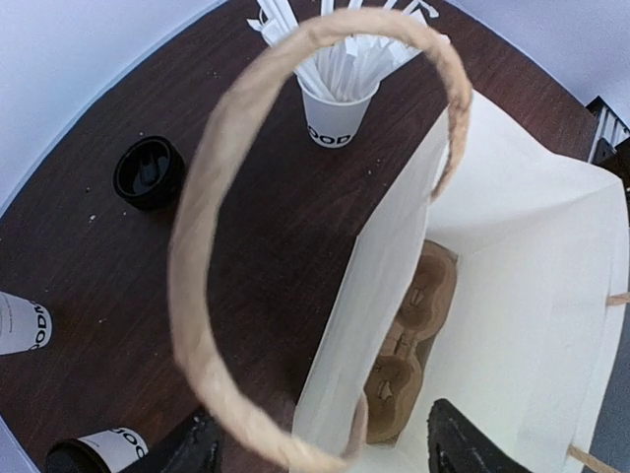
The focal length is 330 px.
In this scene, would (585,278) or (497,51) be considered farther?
(497,51)

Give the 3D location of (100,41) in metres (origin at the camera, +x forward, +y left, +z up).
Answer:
(0.378, 0.357, 0.327)

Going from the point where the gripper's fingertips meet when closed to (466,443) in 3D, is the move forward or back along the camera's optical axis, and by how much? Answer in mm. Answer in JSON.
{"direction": "back", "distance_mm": 30}

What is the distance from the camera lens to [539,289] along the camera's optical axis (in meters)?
0.186

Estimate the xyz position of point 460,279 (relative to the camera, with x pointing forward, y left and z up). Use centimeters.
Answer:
(32.4, -14.2, -3.4)

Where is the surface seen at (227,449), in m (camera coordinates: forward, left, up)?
(0.081, 0.028, -0.059)

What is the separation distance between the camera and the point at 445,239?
1.032ft

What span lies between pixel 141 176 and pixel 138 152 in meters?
0.033

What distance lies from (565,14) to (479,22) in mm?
181

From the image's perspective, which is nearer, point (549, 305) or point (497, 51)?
point (549, 305)

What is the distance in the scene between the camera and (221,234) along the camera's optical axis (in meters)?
0.385

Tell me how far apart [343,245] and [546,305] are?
248 mm

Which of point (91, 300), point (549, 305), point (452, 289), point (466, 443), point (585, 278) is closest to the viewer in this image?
point (466, 443)

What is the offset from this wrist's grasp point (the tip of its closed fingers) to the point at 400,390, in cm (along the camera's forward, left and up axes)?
(21.6, -7.6, -9.3)

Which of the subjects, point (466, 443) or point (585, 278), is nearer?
point (466, 443)

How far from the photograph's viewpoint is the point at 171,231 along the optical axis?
38.2cm

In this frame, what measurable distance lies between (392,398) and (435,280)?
5.19 inches

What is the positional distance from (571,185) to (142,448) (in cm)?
47.6

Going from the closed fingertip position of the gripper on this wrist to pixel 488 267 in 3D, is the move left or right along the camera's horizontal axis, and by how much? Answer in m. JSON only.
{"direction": "right", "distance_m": 0.146}

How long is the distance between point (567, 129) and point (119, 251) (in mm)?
742

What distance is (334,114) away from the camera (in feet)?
1.094

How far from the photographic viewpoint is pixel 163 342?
35.0 centimetres

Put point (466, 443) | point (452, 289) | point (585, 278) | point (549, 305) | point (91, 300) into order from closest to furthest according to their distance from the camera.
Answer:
point (466, 443)
point (585, 278)
point (549, 305)
point (452, 289)
point (91, 300)

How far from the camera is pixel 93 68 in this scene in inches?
15.78

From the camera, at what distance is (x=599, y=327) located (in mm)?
124

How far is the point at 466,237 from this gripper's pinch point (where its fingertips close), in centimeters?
24.3

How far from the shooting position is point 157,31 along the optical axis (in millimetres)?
453
